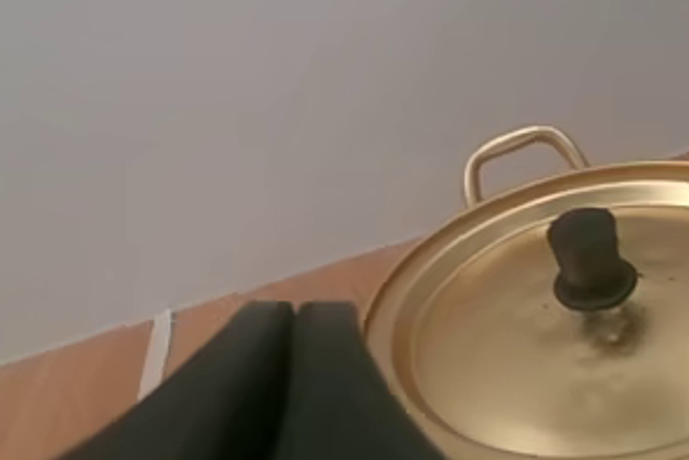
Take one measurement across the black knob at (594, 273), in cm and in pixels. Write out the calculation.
Actual size ≈ 3.3 cm
Edges: (586, 209), (599, 309)
Size in the image = sqrt((599 - 586)^2 + (309 - 209)^2) = 101 px
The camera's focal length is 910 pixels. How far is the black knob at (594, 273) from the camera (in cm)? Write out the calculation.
Distance from the camera = focal length * actual size / size in the image = 910 * 3.3 / 101 = 29.7 cm
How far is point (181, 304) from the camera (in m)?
0.528
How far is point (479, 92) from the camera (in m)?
0.494
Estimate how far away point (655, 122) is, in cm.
51.1
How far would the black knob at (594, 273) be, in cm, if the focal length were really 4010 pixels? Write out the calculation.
Distance from the camera = focal length * actual size / size in the image = 4010 * 3.3 / 101 = 131.0 cm
